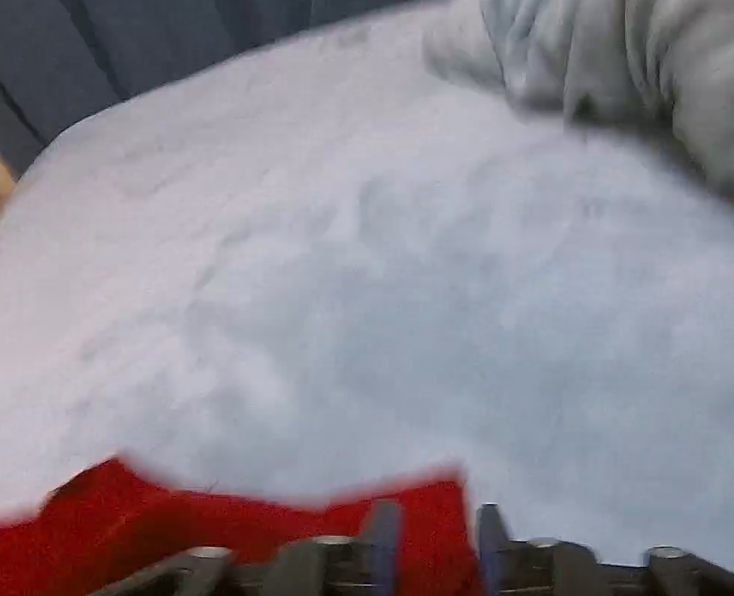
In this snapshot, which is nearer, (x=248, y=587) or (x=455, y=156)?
(x=248, y=587)

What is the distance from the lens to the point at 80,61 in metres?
0.998

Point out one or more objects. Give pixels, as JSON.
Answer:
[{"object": "red garment", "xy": [158, 542]}]

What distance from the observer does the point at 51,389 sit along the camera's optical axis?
0.493 meters

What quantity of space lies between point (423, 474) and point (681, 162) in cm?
40.0

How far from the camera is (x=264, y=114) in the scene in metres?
0.802

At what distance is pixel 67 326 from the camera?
562 mm

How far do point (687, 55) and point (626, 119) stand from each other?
0.563 feet

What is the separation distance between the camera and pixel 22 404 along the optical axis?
1.614 ft

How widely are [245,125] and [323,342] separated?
19.17 inches

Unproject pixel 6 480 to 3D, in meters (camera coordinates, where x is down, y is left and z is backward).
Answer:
(0.150, 0.340, -0.422)

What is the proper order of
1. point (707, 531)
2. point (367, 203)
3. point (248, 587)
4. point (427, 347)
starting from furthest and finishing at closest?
point (367, 203), point (427, 347), point (707, 531), point (248, 587)

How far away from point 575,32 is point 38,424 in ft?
2.059

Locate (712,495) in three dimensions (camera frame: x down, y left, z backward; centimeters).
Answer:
(10.7, -19.6, -26.1)

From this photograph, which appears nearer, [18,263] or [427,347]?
[427,347]

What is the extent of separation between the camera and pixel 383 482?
1.087 ft

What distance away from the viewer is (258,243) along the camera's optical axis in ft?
1.825

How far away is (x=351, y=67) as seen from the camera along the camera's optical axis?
84.6cm
